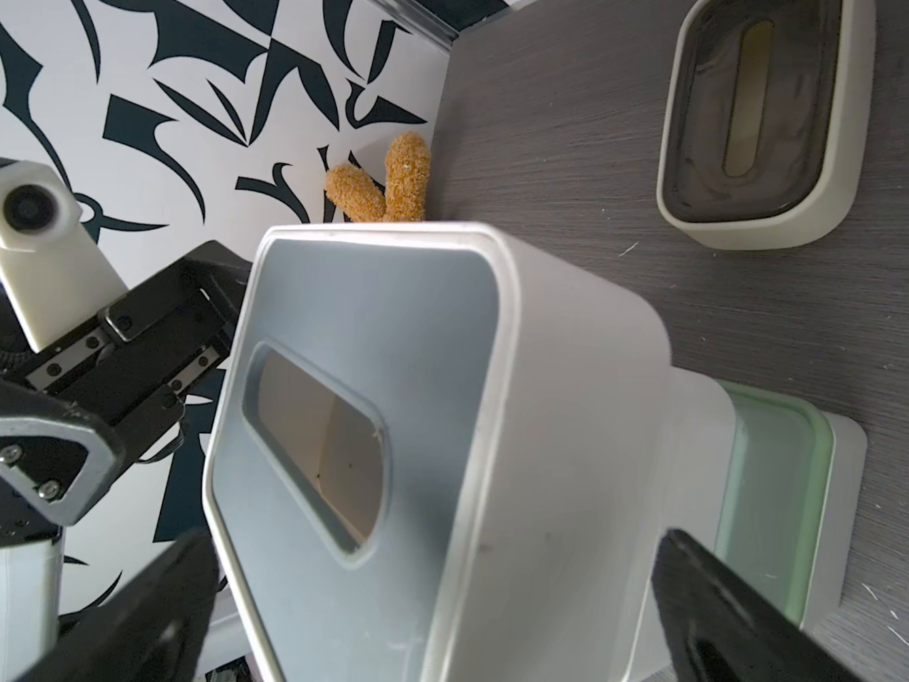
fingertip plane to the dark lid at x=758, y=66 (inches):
12.5
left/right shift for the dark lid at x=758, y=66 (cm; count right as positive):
23.6
